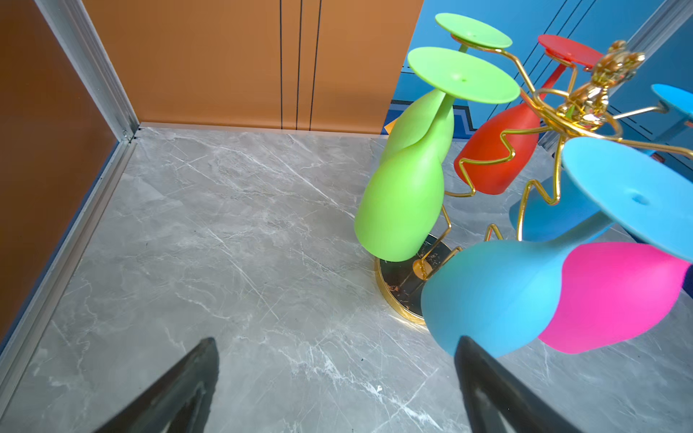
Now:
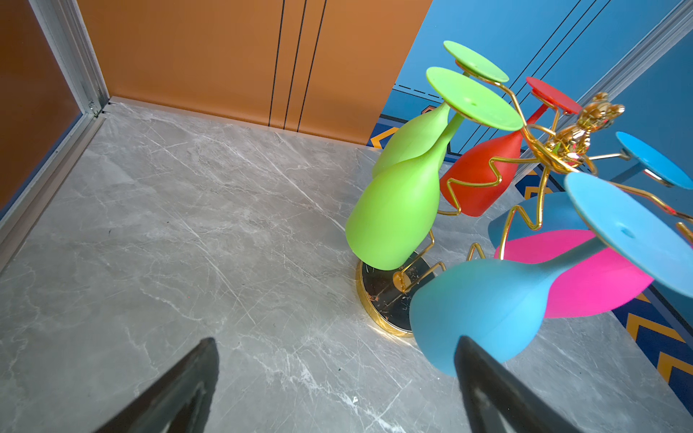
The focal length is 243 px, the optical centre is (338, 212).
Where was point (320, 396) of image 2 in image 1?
[344, 385]
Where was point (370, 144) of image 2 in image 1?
[385, 132]
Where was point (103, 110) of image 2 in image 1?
[135, 136]
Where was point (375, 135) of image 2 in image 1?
[388, 122]
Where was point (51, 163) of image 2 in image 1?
[96, 189]
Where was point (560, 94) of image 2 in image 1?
[584, 48]
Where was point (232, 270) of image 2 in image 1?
[254, 270]
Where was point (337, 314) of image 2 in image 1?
[357, 306]
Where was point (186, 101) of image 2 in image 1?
[204, 117]
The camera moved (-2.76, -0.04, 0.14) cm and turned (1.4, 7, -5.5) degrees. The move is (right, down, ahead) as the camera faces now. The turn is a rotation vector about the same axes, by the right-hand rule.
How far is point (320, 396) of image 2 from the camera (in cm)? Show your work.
Same point in image 1: (344, 385)
Lens distortion: small, but non-square pixels can throw off triangulation
Depth by eye ≈ 30.2 cm
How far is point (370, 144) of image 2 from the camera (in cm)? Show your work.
Same point in image 1: (385, 132)
Lens distortion: small
Corrected for the turn = (385, 132) rotated by (-1.4, -7, 5.5) degrees = (362, 143)
Shift in x = 362 − 370 = -8 px, too small to triangulate
Depth by eye ≈ 71.1 cm
